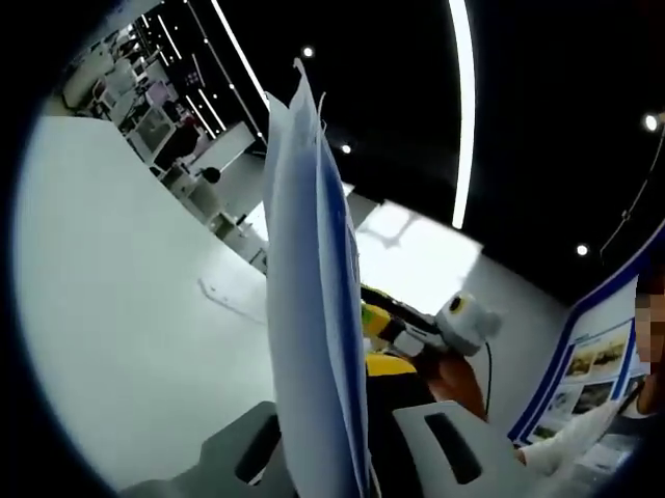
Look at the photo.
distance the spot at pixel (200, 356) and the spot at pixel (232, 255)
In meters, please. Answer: 0.751
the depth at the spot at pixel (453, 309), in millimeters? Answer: 264
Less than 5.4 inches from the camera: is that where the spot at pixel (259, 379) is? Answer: no
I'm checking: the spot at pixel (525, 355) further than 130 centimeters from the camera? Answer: yes
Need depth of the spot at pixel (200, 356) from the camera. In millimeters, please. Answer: 164
